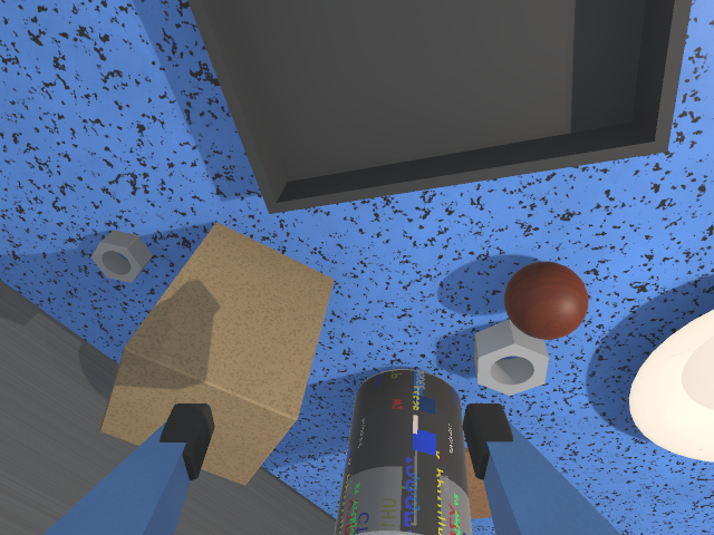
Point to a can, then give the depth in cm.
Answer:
(405, 459), 24.3 cm

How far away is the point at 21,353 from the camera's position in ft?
1.727

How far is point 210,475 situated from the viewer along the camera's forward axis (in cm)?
64.5

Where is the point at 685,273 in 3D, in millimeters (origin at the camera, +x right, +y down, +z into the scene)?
(171, 3, 234)

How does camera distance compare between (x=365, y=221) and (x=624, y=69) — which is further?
(x=365, y=221)

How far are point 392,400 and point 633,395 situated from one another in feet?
0.465

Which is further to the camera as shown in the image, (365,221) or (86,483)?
(86,483)

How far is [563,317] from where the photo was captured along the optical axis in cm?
21.1

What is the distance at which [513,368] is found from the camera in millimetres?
277

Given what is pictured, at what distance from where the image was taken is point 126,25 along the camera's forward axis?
19.5 centimetres

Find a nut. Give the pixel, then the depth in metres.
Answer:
(509, 369), 0.278 metres

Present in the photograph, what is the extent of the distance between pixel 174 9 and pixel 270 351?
0.499ft

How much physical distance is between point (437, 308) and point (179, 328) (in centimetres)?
14.6

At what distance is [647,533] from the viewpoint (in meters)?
0.384

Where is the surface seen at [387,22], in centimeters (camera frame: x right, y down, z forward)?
(1.2, -9.8, 18.0)

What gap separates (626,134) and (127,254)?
0.253 meters

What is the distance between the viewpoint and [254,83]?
0.200m

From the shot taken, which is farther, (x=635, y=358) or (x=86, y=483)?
(x=86, y=483)

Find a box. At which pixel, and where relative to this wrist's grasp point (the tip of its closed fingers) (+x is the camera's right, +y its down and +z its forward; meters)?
(224, 351), offset (-0.052, -0.003, 0.075)

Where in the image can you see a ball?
(546, 300)

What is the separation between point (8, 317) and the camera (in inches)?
20.99
